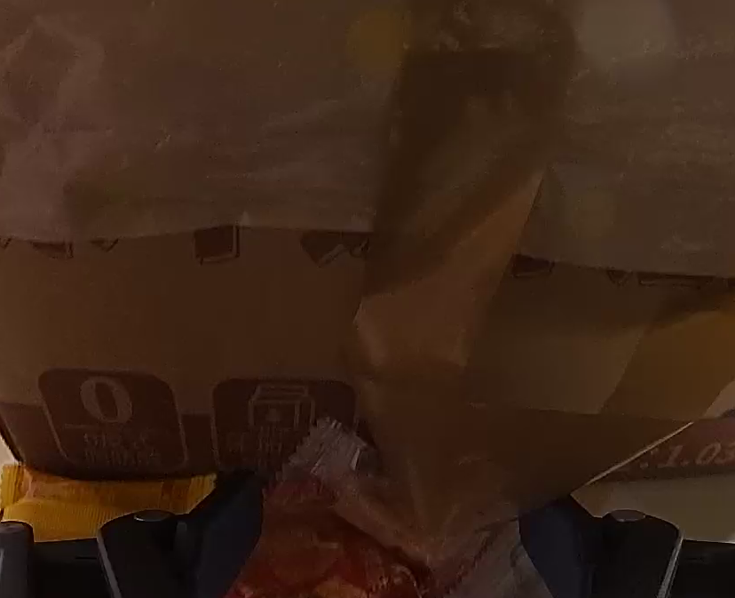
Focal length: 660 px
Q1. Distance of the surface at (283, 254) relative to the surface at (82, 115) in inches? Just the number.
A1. 1.8

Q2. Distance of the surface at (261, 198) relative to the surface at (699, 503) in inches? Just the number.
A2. 7.0

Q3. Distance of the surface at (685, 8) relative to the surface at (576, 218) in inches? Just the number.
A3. 1.7

